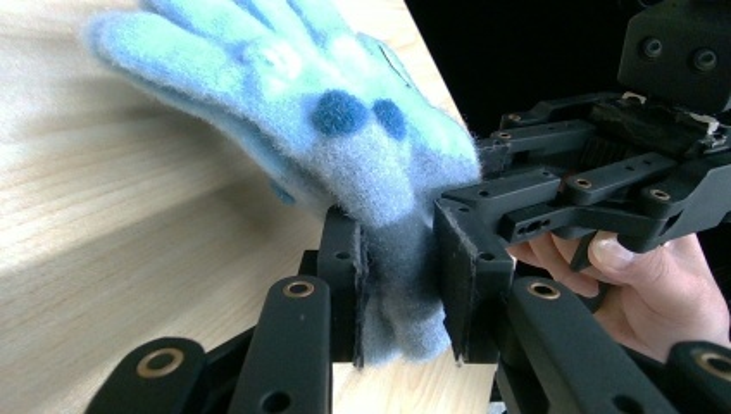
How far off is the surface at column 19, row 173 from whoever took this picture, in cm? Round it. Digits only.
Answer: 9
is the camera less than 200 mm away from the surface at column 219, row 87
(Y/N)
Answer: Y
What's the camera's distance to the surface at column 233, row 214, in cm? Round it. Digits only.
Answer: 14
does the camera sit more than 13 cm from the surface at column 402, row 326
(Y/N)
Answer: N
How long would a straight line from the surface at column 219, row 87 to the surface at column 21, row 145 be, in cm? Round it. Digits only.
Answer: 6
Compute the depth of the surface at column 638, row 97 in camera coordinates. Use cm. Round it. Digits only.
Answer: 17
